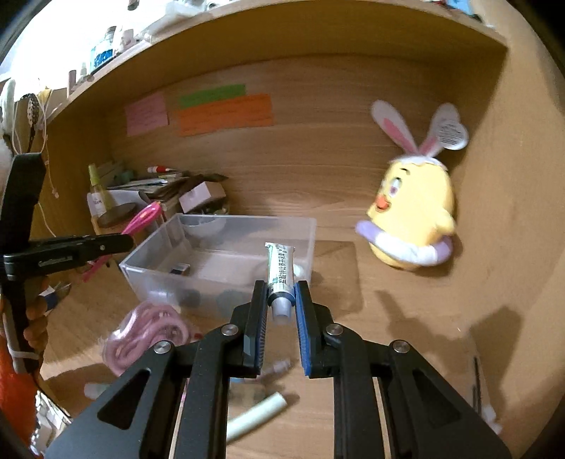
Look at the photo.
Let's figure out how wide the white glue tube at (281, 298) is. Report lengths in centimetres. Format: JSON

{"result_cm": 1.5}

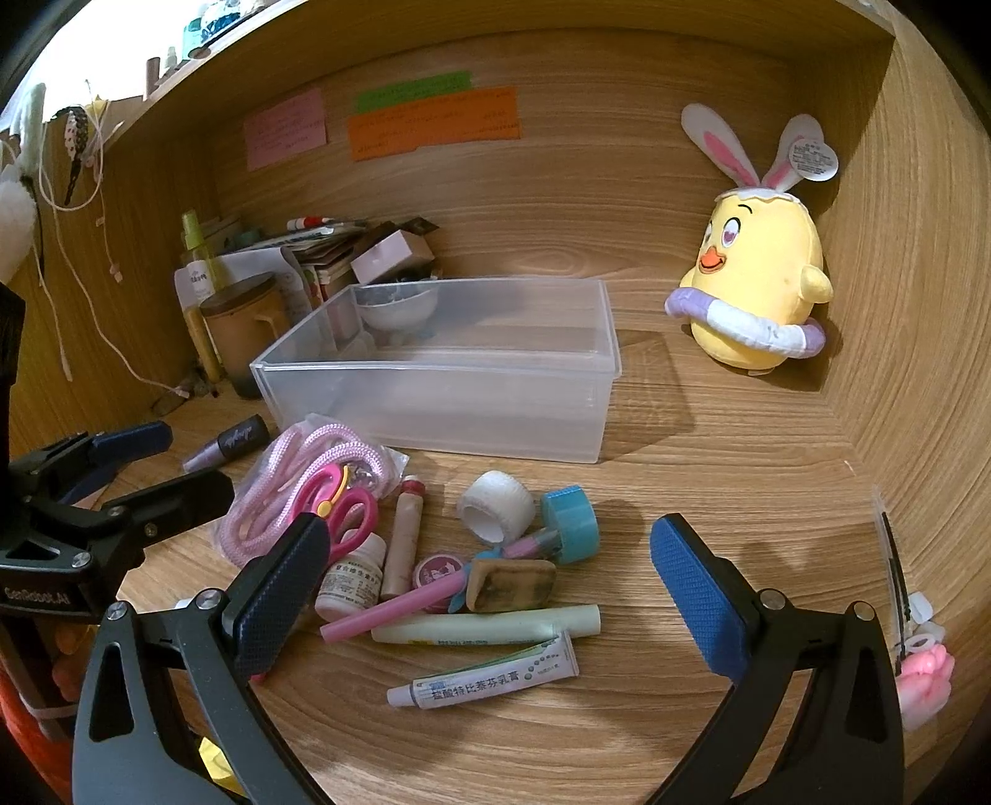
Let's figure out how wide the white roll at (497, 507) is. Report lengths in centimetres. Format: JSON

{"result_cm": 3.5}

